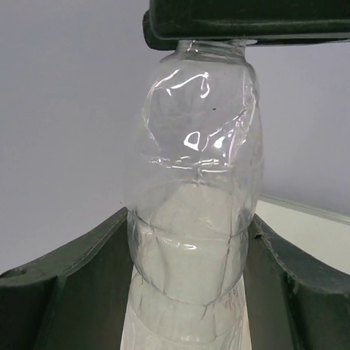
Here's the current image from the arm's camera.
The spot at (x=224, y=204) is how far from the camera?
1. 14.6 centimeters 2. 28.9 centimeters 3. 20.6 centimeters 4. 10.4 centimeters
4.
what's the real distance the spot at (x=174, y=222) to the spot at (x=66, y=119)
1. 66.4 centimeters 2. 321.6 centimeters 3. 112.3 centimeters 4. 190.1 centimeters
1.
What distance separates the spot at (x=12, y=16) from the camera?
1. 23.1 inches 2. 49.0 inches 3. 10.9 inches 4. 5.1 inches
1.
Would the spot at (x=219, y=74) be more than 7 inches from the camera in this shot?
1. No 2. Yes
1.
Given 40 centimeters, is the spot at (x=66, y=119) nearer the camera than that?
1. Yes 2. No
2.
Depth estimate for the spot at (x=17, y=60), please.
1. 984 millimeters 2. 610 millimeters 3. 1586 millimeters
2.
